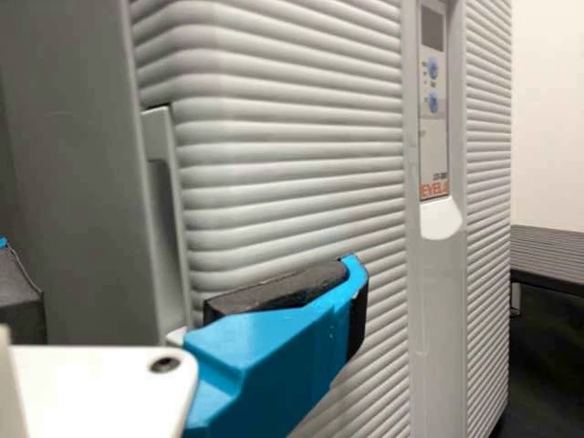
* **sensor-to-point 467,284 distance:** 0.285 meters.
* **farther from lens, the ribbed door located at 292,164 or point 416,340:** Point 416,340.
* **proximity winner point 359,384 vs the recessed grip located at 166,210:** The recessed grip located at 166,210.
* **point 309,44 camera depth:** 0.165 meters.
